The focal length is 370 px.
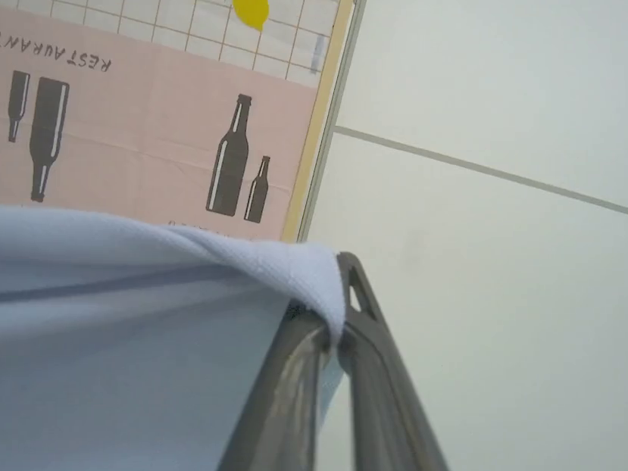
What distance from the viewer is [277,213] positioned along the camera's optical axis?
0.512 meters

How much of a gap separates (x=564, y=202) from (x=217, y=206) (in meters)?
0.591

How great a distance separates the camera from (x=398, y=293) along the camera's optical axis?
26.21 inches

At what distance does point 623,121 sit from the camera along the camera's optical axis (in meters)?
0.614

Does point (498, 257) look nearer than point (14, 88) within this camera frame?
No

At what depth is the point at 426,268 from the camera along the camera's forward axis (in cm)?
66.5

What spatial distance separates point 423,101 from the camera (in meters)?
0.592

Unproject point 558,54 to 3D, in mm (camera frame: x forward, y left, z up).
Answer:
(588, -400, 296)

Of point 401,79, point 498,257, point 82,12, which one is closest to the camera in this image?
point 82,12

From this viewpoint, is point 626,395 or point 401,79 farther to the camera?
point 626,395

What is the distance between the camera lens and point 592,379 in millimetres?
720

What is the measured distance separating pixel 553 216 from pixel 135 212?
68.6cm

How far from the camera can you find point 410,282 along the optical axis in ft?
2.184

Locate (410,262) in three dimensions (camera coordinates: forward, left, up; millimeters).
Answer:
(662, -171, -47)

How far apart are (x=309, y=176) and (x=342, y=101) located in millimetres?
135

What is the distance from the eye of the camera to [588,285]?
2.249 ft

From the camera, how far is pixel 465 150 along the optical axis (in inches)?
24.15

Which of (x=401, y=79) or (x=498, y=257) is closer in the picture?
(x=401, y=79)

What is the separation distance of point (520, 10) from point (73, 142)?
0.692 meters

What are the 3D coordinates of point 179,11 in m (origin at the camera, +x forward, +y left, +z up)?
(0.472, 0.173, 0.289)

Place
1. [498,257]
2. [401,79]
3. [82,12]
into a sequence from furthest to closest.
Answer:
[498,257] > [401,79] > [82,12]

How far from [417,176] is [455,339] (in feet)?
1.018

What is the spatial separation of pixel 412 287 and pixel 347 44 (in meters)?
0.415
